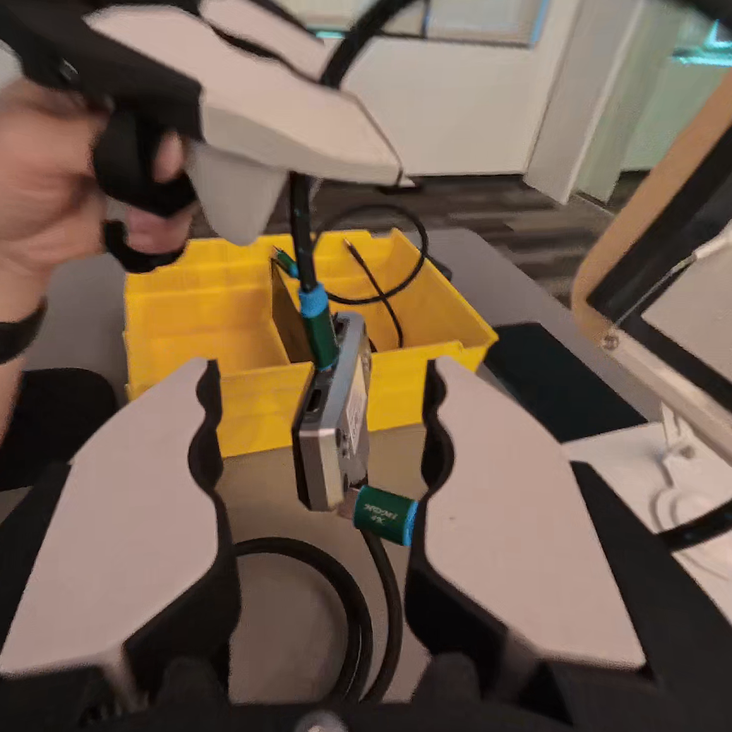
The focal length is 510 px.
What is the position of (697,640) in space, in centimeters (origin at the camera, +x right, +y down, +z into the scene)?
(4.1, 3.5, 6.6)

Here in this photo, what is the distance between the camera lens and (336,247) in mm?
557

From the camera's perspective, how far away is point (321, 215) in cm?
274.6

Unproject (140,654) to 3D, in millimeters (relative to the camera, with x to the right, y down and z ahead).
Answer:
(-29, 36, 60)

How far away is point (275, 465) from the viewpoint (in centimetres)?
41.7

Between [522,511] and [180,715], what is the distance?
57 mm

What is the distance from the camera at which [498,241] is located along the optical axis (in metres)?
2.762

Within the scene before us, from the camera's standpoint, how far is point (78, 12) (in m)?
0.139

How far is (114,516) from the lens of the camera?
0.251ft

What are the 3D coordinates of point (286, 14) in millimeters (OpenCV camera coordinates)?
(-29, -118, 177)

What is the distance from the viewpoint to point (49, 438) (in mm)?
387

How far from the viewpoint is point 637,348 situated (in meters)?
0.366

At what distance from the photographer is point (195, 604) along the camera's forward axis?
2.59 inches
